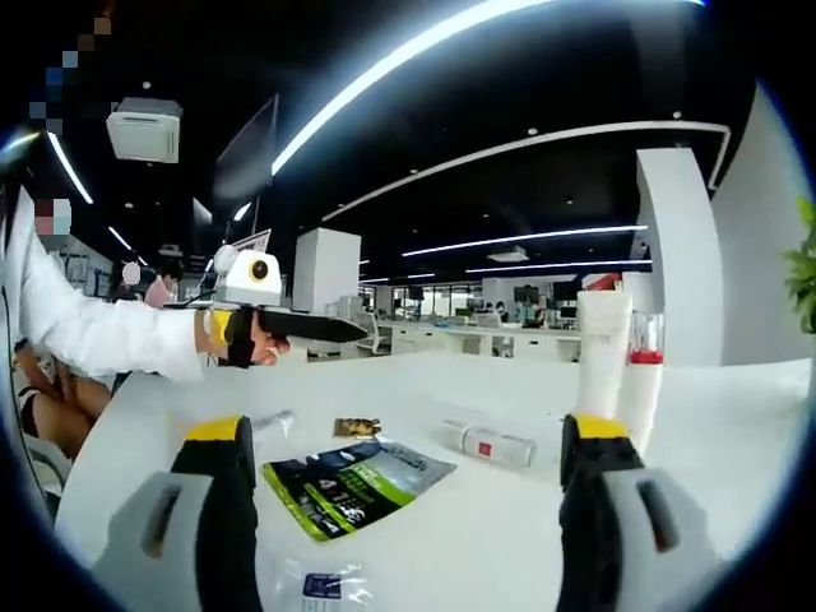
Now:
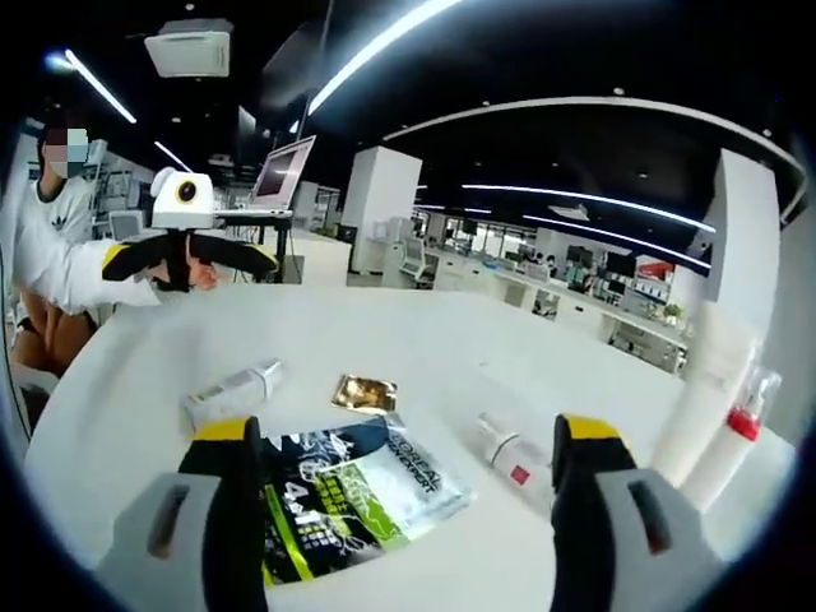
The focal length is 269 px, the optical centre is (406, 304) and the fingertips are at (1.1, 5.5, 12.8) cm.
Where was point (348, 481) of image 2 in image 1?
[362, 473]
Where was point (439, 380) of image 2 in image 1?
[411, 412]
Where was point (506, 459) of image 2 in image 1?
[472, 442]
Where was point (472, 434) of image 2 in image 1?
[445, 436]
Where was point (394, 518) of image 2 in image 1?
[400, 488]
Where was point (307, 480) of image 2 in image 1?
[333, 476]
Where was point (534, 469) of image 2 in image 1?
[494, 441]
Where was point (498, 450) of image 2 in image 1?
[463, 438]
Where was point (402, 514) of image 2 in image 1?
[405, 485]
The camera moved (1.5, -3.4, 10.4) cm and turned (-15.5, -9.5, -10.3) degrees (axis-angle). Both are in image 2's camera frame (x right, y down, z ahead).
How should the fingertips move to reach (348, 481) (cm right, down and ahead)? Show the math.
Same point in image 1: (362, 473)
Lens distortion: noticeable, but triangulation still works here
Corrected for the turn = (362, 473) rotated by (15.5, 9.5, 10.3) degrees = (390, 377)
Shift in y = 377 - 481 = -104 px
Pixels from centre = 377 - 304 = 73 px
Depth = (focal length × move down - pixels from centre × move ahead) / shift = (269 × (-3.4) - 73 × 10.4) / (-104) = (-914.6 - 759.2) / (-104) = -1673.8 / (-104) = 16.1 cm
Right of the camera ≈ -4.2 cm
Down from the camera ≈ 12.8 cm
From the fingertips = (right, down, depth) - fingertips = (-4.2, 12.8, 16.1) - (1.1, 5.5, 12.8) = (-5.3, 7.3, 3.3) cm
If I closed now, would that point be between the fingertips? no
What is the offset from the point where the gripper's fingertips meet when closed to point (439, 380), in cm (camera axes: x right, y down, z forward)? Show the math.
Same point in image 1: (411, 412)
Lens distortion: too large to triangulate
Depth by eye ≈ 34.1 cm
Right of the camera ≈ 4.3 cm
Down from the camera ≈ 10.0 cm
From the fingertips = (right, down, depth) - fingertips = (4.3, 10.0, 34.1) - (1.1, 5.5, 12.8) = (3.2, 4.5, 21.3) cm
If I closed now, would that point be between the fingertips? no
